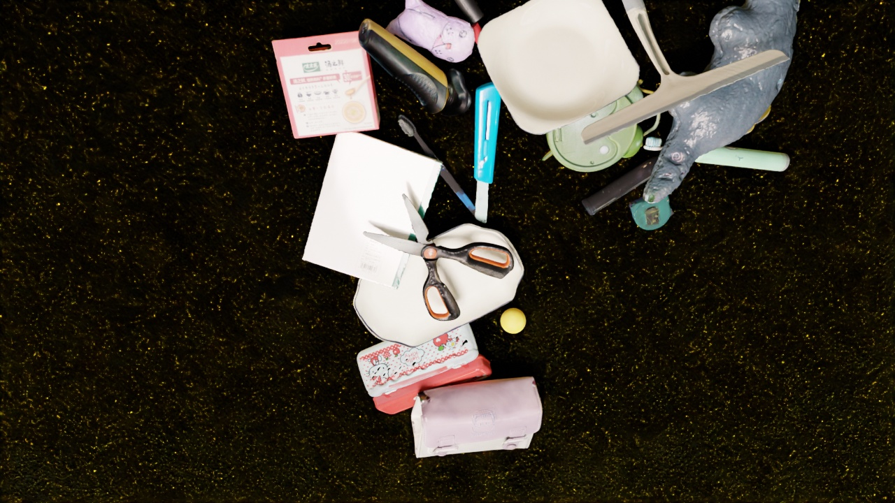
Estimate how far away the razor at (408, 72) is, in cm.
79.3
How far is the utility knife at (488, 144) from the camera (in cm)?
89.3
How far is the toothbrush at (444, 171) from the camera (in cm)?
90.1
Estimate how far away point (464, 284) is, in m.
0.972
